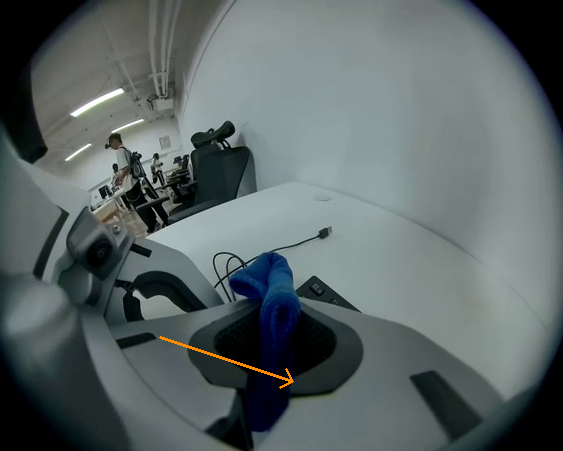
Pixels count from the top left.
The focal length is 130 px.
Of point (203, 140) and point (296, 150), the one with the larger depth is point (203, 140).
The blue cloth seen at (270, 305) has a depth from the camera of 3.0in.
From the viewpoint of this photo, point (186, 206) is 49.4in away.
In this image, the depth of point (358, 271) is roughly 7.3in.
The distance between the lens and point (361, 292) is 6.2in.
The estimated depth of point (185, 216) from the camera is 17.7in.
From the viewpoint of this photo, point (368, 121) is 10.4in away.
